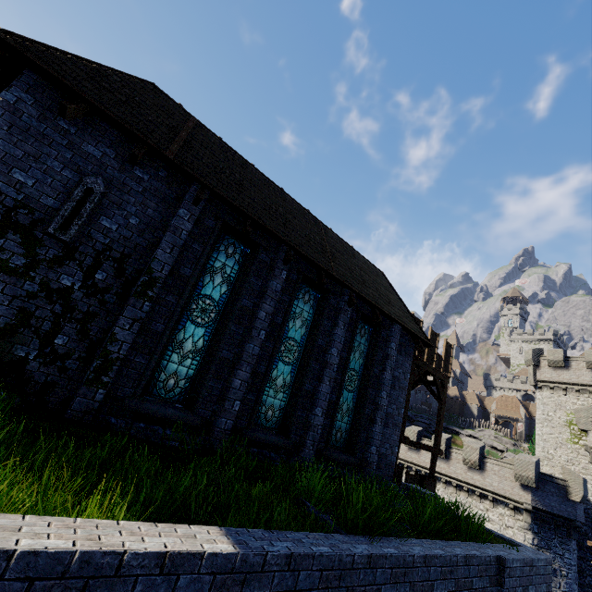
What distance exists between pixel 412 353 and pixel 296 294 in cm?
697

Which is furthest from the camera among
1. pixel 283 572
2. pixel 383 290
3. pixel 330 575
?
pixel 383 290

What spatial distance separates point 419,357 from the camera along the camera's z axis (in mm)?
16891

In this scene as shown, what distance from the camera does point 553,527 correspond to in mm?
22641

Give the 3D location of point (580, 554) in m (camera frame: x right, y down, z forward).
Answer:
(22.94, 20.85, 23.88)

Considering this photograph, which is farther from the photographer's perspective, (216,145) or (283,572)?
(216,145)

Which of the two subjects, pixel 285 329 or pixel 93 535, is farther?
pixel 285 329

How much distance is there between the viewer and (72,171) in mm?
6371

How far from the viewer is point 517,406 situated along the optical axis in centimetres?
6444

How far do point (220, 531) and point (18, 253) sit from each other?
6146 millimetres

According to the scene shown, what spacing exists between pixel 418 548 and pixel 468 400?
265 ft

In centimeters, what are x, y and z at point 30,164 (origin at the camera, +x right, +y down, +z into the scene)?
(-534, -265, 596)

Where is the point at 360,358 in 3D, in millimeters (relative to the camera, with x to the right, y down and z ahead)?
(2447, 2376, 11266)

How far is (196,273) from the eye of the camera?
24.4ft

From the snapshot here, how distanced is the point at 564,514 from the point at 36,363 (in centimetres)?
3411

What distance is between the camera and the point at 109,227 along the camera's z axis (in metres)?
6.68

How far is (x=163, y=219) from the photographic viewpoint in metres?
7.40

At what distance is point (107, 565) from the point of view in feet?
7.87

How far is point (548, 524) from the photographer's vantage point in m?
22.7

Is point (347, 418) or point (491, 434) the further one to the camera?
point (491, 434)

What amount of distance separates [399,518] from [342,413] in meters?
3.71

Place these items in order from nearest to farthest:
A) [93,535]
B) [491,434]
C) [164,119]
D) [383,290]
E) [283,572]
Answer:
[93,535]
[283,572]
[164,119]
[383,290]
[491,434]

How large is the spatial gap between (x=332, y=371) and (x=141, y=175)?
7747 mm
